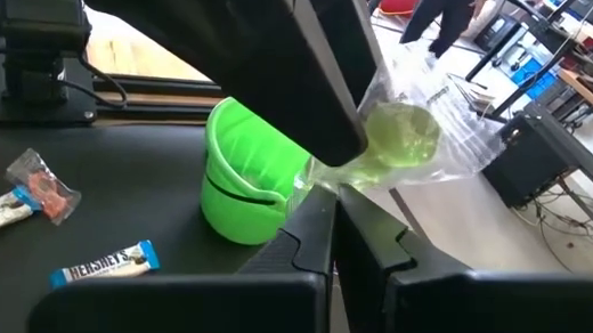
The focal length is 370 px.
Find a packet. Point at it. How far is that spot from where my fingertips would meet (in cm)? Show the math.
Where the fingertips would meet: at (337, 197), depth ≈ 10.9 cm
Packet: at (29, 173), depth ≈ 37.4 cm
Ahead = object depth - fingertip depth = 37.4 - 10.9 = 26.5 cm
Right of the fingertips ≈ -28.9 cm
Down from the fingertips ≈ 2.2 cm
Distance = √(ahead² + right² + down²) = √(26.5² + (-28.9)² + 2.2²) = 39.3 cm
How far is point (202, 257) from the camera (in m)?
0.423
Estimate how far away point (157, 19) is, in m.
0.095
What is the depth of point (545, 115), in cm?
263.8
